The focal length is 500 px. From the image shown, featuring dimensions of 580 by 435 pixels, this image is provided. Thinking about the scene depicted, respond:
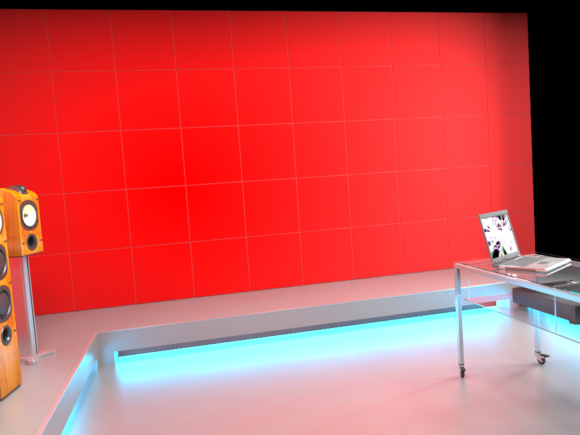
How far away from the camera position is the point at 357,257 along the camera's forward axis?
188 inches

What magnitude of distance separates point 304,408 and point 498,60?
400 centimetres

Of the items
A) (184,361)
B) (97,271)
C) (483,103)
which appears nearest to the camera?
(184,361)

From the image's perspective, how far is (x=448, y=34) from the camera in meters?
4.87

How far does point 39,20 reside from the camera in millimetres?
4075

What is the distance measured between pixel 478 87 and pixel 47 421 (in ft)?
15.0

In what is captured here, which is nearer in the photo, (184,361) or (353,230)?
(184,361)

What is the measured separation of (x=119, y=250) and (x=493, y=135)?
147 inches

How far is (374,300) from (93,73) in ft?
9.74

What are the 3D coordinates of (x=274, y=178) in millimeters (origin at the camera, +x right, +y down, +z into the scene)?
(-142, -353, 4570)

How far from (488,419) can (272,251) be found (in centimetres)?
252

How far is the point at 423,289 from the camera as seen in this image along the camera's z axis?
4.18m

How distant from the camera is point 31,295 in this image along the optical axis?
304cm

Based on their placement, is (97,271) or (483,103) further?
(483,103)

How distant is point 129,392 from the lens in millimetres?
3070

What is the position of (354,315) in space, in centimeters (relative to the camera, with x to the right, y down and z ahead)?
(51, 77, 396)

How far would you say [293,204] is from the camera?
15.2 ft

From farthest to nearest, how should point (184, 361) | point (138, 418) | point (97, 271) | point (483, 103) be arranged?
point (483, 103), point (97, 271), point (184, 361), point (138, 418)

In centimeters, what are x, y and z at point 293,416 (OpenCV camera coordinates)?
(2, 104, 261)

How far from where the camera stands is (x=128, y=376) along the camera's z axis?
3.35 m

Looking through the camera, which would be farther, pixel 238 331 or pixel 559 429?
pixel 238 331

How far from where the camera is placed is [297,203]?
4.63 metres

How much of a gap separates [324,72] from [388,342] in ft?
8.10
